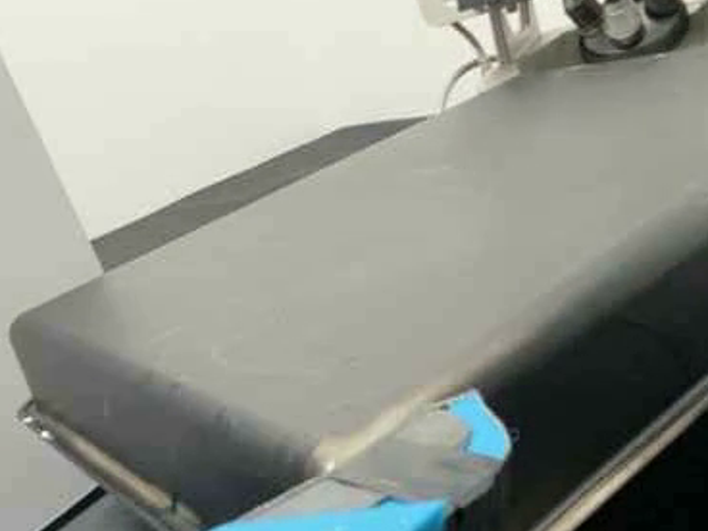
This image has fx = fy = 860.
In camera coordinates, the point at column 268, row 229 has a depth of 0.412 m.
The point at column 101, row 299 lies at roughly 0.384 m from the camera.
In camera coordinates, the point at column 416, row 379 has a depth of 0.215 m.
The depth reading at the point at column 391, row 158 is 0.481 m.
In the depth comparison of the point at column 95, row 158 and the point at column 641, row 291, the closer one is the point at column 641, row 291.
